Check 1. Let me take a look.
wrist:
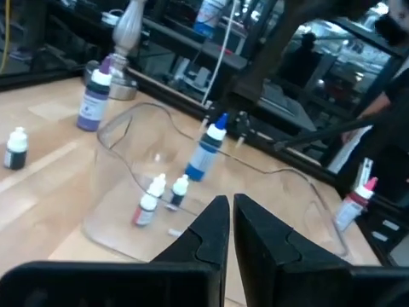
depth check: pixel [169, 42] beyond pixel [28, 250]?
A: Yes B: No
A
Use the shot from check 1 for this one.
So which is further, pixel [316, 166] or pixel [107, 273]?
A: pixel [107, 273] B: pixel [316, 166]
B
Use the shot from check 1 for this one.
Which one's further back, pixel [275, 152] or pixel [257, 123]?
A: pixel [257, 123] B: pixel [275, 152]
A
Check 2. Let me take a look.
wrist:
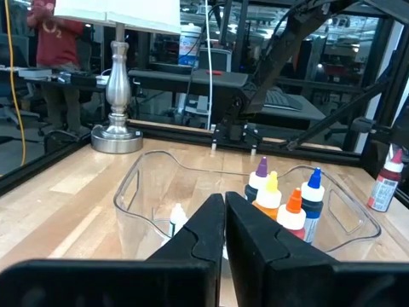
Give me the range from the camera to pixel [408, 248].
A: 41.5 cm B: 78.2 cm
A
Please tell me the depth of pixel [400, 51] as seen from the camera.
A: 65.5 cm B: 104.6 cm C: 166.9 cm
A
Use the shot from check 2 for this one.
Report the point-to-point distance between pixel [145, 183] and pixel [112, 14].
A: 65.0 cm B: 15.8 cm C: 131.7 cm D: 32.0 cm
D
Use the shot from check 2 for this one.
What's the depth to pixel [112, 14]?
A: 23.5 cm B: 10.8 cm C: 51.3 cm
C
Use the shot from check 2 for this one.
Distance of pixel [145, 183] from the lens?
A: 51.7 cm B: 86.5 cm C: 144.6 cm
A
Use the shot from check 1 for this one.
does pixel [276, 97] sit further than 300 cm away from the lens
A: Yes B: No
B
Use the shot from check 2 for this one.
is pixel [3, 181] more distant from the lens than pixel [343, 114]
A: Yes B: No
B
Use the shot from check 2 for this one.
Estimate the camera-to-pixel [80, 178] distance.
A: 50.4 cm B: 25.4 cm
A
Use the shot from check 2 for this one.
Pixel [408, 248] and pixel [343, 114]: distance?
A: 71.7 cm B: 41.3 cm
B
